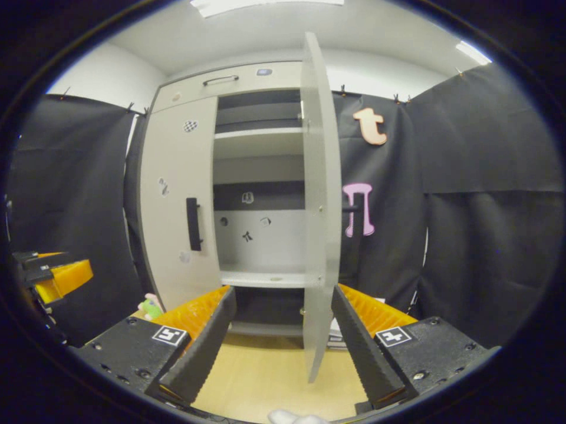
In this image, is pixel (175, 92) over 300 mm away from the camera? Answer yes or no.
Yes.
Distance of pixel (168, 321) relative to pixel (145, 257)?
545 mm.
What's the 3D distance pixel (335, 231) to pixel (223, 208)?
665 mm.
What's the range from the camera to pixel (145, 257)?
472 mm.
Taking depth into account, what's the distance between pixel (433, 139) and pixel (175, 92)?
1240 mm.
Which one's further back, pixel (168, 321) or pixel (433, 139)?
Pixel (433, 139).
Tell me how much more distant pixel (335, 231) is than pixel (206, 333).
111 mm.
